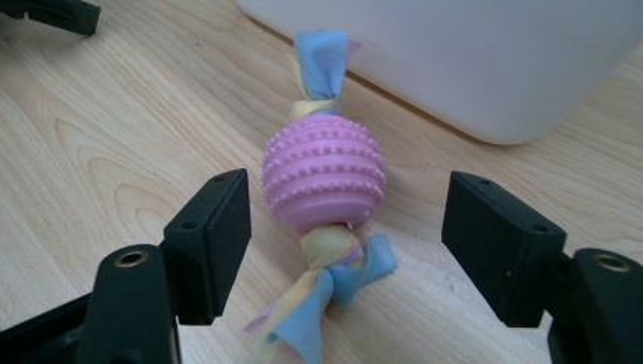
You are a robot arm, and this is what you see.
[request] Which is farther from the spot the photo was taken from, the pink studded ball toy near [323, 173] or the point at [557, 294]?
[reply] The pink studded ball toy near [323, 173]
[request] What's the z-distance of the point at [551, 279] from the camera?
[reply] 71 millimetres
[request] What is the direct line distance between the pink studded ball toy near [323, 173] and the point at [260, 99]?
[reply] 111 millimetres
[request] Give the depth of the point at [152, 140] relative to the camera.
[reply] 206 millimetres
[request] Estimate the distance between the camera and the point at [91, 258].
[reply] 171 millimetres
[request] The point at [260, 99] is how far from the camera?
[reply] 218 millimetres
